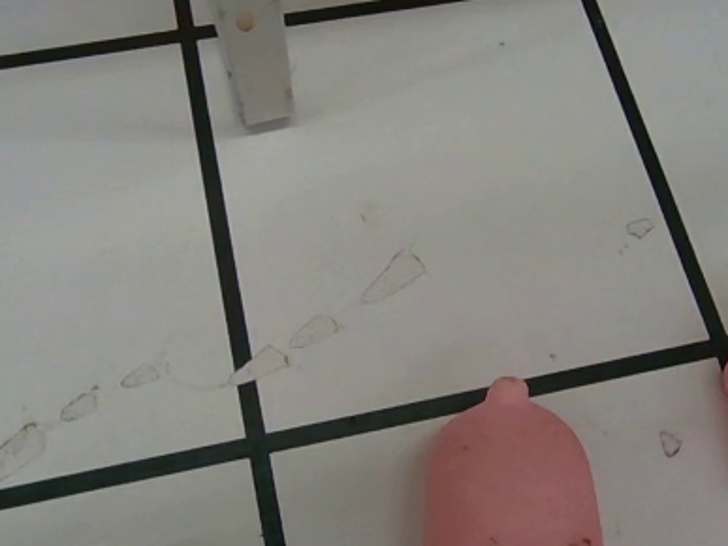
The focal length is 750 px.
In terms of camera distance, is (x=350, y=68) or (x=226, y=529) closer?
(x=226, y=529)

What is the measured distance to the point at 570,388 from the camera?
152 mm

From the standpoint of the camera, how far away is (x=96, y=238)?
16.1cm

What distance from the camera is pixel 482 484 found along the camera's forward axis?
0.396 feet

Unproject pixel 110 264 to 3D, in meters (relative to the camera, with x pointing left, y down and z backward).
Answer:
(0.054, -0.002, -0.159)

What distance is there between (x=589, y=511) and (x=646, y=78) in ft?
0.364

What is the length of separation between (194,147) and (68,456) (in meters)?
0.072

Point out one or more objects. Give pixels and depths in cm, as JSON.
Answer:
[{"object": "tiles", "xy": [4, 243], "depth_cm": 16.0}]

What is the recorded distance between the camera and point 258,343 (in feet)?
0.504

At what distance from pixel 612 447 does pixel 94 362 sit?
10.6 centimetres

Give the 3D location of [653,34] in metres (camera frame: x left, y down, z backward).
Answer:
(-0.072, -0.059, -0.188)

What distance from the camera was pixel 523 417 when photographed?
0.416 feet

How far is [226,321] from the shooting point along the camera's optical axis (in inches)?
6.11

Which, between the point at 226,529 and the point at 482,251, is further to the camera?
the point at 482,251

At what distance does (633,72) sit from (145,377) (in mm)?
134

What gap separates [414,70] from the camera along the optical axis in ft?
0.594

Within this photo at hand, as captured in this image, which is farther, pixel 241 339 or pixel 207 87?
pixel 207 87

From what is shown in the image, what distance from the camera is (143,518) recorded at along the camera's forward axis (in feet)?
0.457
